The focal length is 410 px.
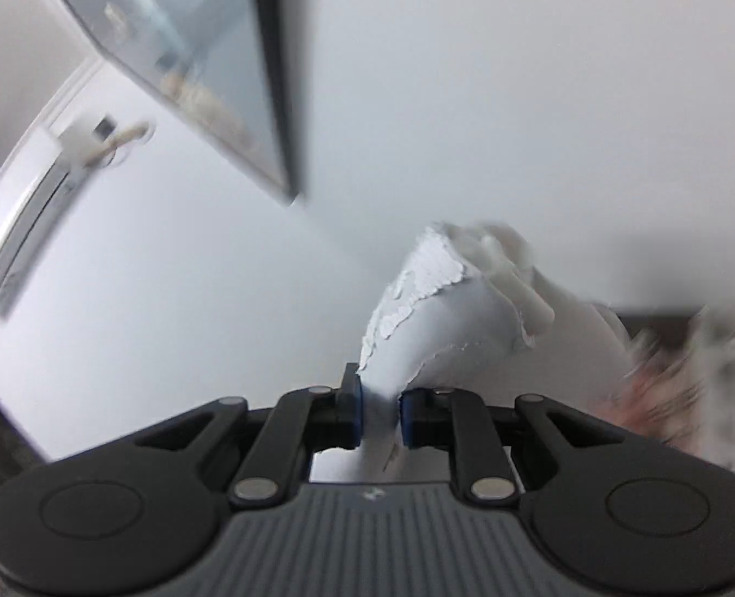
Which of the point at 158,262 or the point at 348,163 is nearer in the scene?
the point at 348,163

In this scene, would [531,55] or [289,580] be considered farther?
[531,55]

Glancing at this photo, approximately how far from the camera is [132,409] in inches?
53.64

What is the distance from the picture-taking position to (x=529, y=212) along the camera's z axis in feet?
1.358

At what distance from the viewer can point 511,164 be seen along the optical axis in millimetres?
364

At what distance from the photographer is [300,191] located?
116.3 cm

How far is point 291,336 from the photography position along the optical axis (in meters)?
1.449

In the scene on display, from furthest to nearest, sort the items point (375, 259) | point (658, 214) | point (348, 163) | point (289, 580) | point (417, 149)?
1. point (375, 259)
2. point (348, 163)
3. point (417, 149)
4. point (658, 214)
5. point (289, 580)

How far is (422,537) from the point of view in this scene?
1.91 inches

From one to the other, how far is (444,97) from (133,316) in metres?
1.432

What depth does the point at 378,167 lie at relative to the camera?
1.999ft

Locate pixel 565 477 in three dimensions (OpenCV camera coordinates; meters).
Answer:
(0.032, 0.030, 0.057)

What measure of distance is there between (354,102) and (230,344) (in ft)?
3.758

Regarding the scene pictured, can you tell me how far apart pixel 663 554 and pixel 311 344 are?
1448mm

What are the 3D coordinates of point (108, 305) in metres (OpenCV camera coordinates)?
(-1.008, 0.039, 1.347)

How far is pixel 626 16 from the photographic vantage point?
0.145 m

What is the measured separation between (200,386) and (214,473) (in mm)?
1494

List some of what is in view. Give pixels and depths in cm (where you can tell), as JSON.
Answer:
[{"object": "door handle", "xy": [97, 145], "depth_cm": 130.4}, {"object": "white garment", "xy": [451, 309]}]
